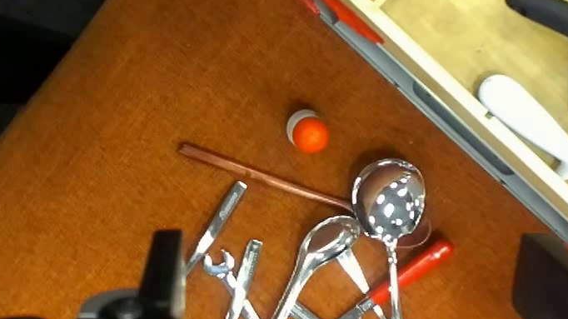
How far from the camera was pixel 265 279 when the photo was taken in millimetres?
543

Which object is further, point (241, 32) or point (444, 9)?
point (241, 32)

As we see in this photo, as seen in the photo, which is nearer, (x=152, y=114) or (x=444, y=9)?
(x=444, y=9)

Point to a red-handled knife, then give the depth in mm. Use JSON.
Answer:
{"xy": [413, 271], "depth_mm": 534}

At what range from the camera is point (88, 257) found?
0.546 m

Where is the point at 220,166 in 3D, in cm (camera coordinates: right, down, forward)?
(-5.6, 0.7, 52.9)

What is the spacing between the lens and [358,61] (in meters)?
0.513

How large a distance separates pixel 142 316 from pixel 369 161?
0.428m

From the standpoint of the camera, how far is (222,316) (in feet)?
1.781

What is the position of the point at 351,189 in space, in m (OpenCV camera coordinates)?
(0.057, 0.026, 0.529)

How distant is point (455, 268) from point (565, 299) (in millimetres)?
421

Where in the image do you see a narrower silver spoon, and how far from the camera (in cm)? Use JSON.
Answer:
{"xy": [294, 278], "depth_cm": 53.1}

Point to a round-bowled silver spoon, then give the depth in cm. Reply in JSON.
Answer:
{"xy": [389, 199], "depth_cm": 49.0}

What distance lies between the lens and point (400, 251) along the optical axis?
539mm

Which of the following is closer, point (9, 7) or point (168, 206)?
point (168, 206)

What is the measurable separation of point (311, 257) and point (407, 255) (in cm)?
8.5

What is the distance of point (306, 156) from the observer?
0.526 meters

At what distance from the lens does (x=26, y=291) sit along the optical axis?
1.804ft

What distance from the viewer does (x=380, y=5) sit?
360 millimetres

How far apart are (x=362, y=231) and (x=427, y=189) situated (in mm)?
66
